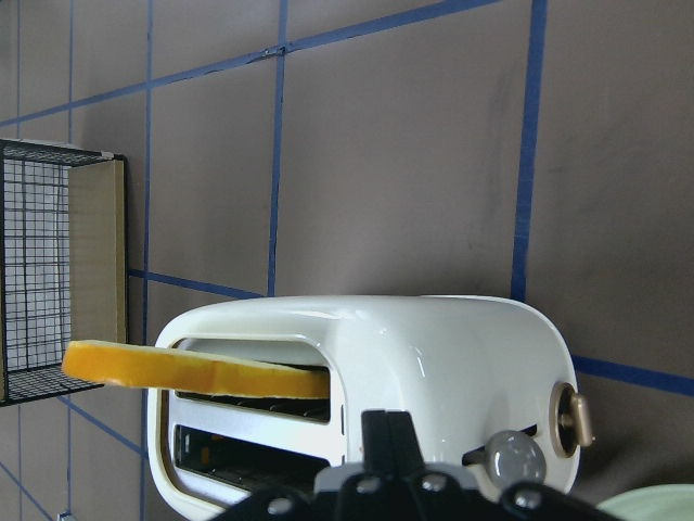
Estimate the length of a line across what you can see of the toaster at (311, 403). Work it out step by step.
True size ≈ 25.7 cm
Edge pixels: (148, 415), (575, 384)
Apparent size = √((575 - 148)² + (415 - 384)²) = 428 px
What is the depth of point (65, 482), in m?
0.840
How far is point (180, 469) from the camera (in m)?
0.303
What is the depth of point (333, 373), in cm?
22.5
